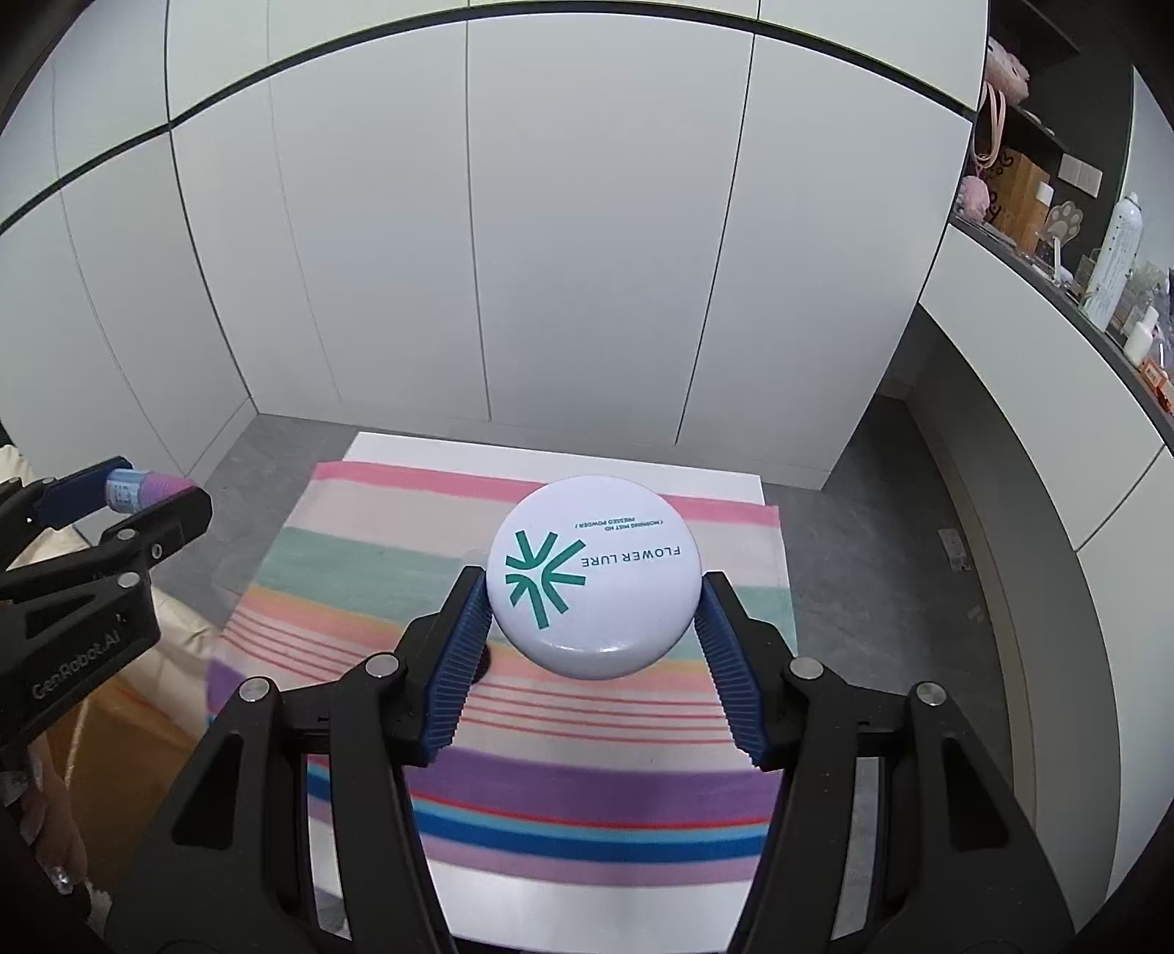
The camera sees the round white lid at [593, 574] at a depth of 0.11m.
From the image, the width of the round white lid at [593, 574] is estimated at 0.05m.
distance from the round white lid at [593, 574] to the striped multicoloured cloth at [625, 783] is roughly 0.31m
